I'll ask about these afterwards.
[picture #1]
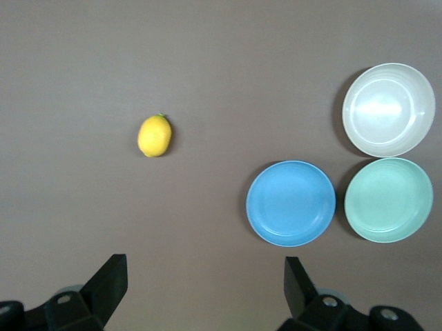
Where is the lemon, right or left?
Left.
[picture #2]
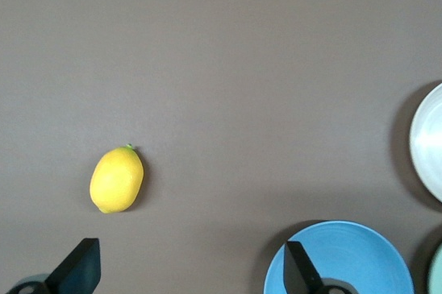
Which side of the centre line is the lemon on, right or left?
Left.
